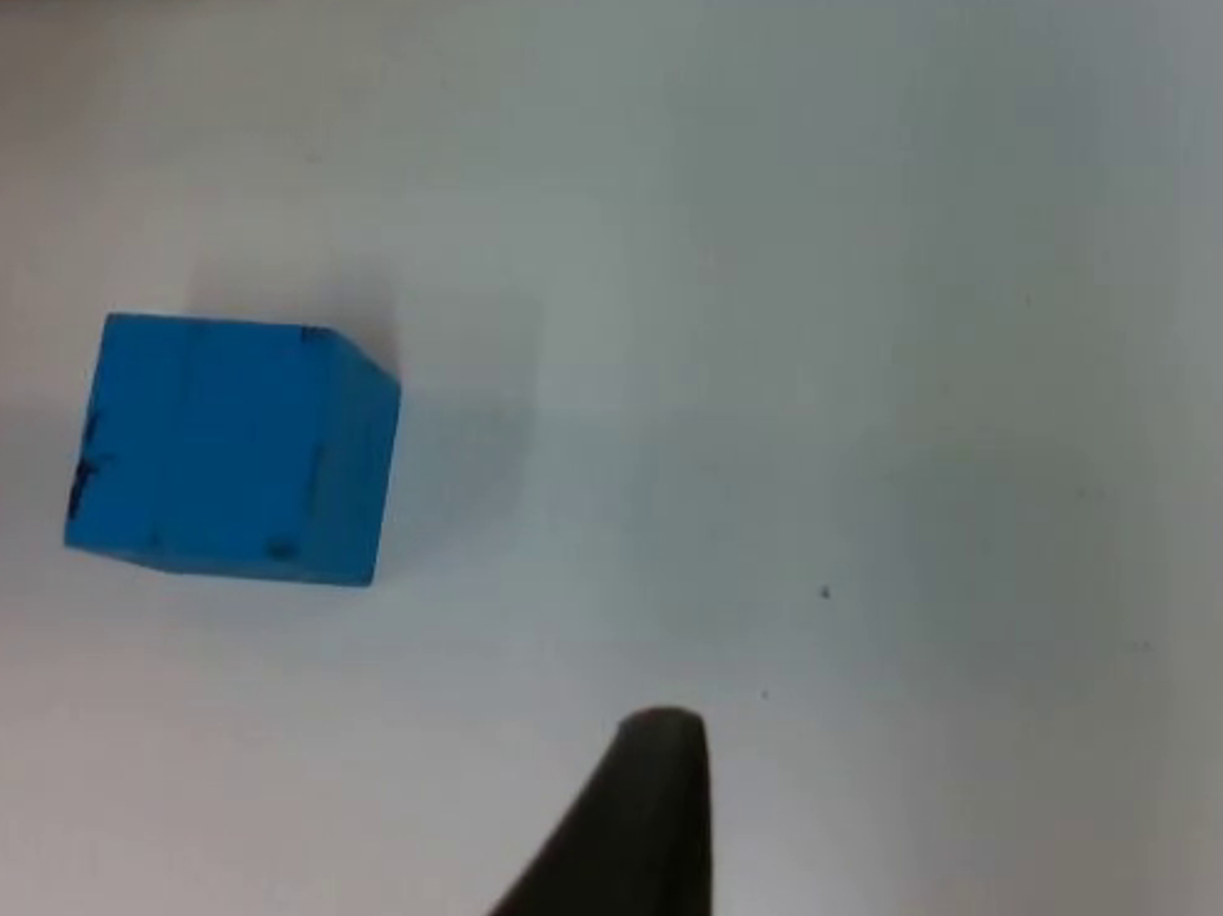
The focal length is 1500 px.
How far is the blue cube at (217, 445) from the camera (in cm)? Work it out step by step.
Actual span ≈ 6.5 cm
Edge pixels: (84, 429), (389, 467)
Span in pixels = √((389 − 84)² + (467 − 429)²) = 307 px
Distance = focal length × actual span ÷ span in pixels = 1500 × 6.5 ÷ 307 = 31.8 cm
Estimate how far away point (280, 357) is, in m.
0.313
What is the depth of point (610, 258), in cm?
36.6
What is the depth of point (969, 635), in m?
0.341
